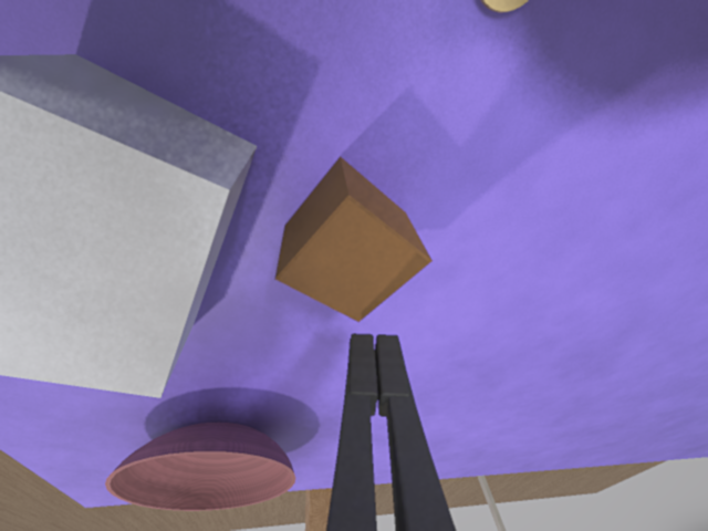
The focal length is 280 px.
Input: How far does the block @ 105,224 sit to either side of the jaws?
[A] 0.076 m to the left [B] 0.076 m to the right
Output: A
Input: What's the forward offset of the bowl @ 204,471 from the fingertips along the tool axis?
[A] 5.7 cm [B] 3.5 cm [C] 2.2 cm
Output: A
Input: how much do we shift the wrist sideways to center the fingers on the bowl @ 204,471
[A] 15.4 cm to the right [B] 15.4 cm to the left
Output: B
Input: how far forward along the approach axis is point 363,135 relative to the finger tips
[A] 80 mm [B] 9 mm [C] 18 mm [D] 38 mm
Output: D
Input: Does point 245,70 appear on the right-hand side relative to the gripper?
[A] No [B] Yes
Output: A
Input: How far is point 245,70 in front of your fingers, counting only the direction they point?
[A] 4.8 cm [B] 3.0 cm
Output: B
